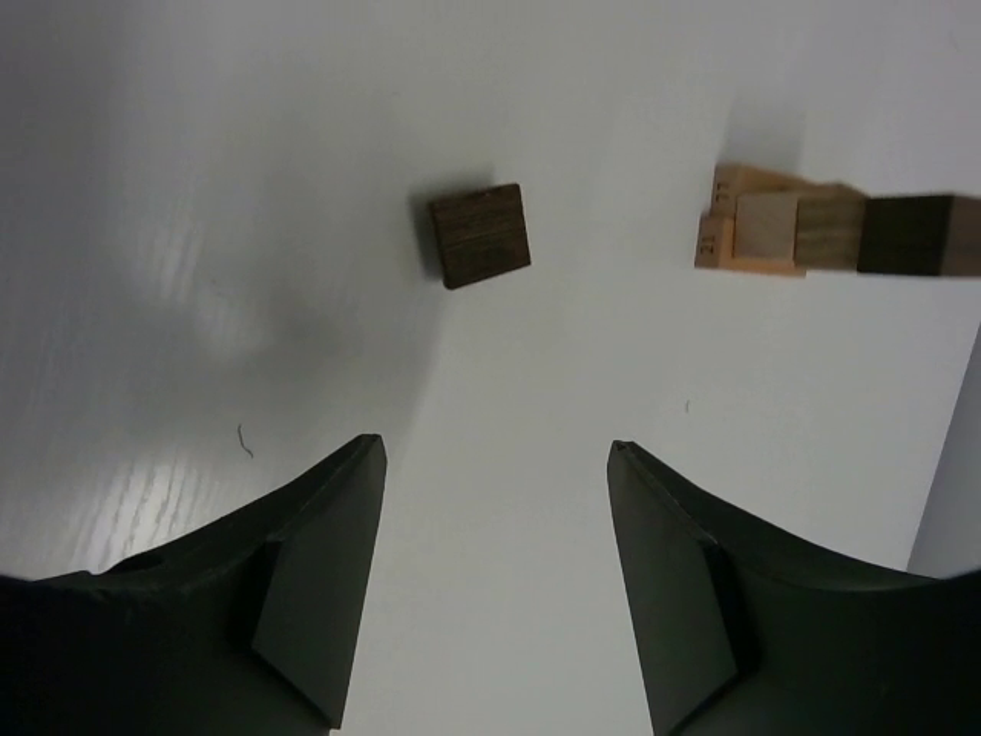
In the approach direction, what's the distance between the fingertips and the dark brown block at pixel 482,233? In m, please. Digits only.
0.088
